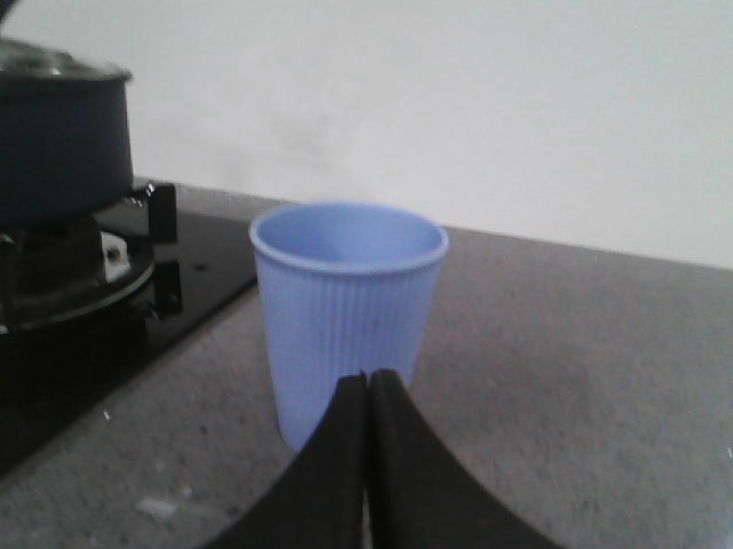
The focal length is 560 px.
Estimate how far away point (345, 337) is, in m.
0.223
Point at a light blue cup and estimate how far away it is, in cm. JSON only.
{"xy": [347, 269], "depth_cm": 20.8}
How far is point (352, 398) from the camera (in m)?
0.099
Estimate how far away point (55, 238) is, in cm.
35.1
